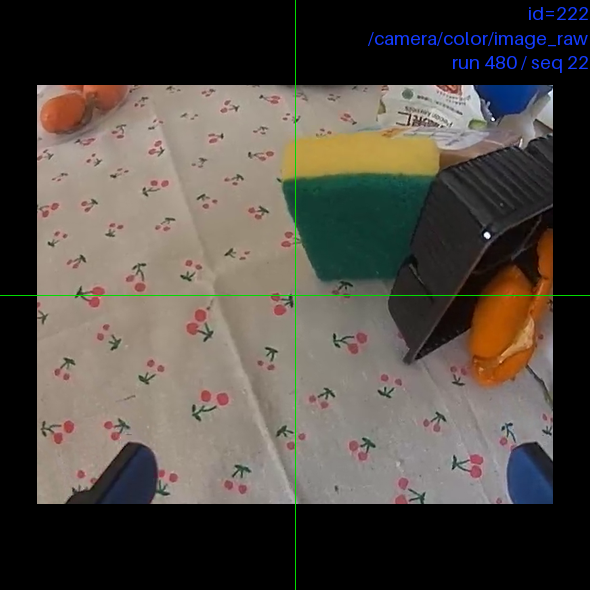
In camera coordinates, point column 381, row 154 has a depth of 5.9 inches.
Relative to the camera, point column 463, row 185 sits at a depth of 4.8 inches.
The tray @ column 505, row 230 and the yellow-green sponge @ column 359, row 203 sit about 2.4 inches from each other.
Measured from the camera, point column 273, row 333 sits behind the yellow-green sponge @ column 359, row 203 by 2.0 inches.
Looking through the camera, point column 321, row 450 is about 6.9 inches away.
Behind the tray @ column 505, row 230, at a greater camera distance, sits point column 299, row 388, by 3.3 inches.
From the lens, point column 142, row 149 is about 10.9 inches away.
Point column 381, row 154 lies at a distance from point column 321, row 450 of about 5.0 inches.
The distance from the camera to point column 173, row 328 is 8.0 inches.
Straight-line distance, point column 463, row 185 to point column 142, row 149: 9.3 inches.
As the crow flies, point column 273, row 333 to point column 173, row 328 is 2.0 inches.
